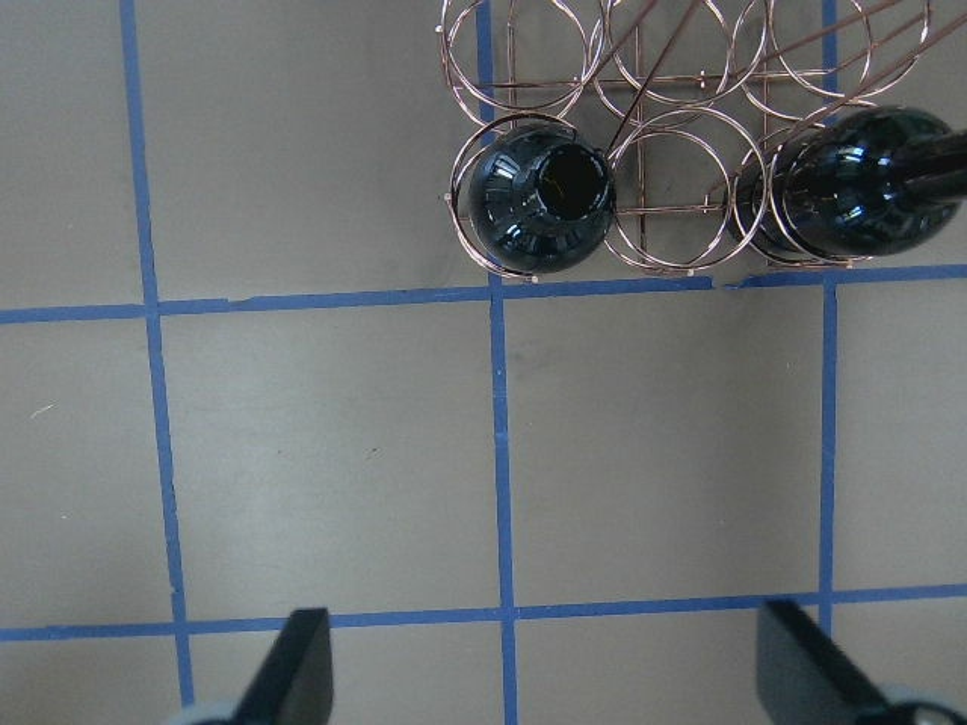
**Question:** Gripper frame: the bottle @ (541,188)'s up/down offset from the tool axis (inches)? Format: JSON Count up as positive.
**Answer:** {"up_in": 4.3}

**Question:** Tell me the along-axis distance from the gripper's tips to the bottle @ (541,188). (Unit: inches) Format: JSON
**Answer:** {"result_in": 3.4}

